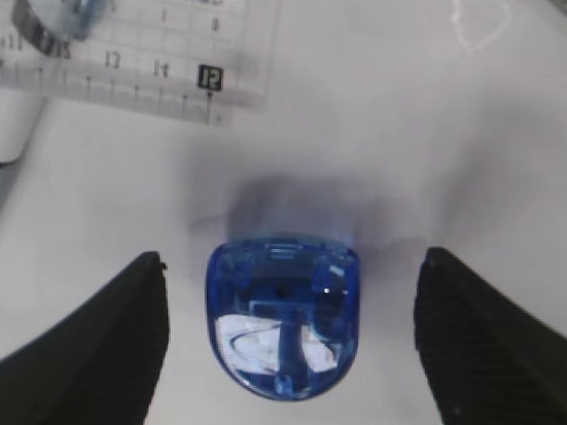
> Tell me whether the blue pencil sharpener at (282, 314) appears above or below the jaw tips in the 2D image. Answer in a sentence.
The blue pencil sharpener at (282, 314) appears below the jaw tips in the 2D image.
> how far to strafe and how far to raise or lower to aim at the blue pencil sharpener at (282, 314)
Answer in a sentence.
The planar move that aligns the end effector with the blue pencil sharpener at (282, 314) is 0.2 centimetres left and 0.9 centimetres down.
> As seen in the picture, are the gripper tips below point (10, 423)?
No.
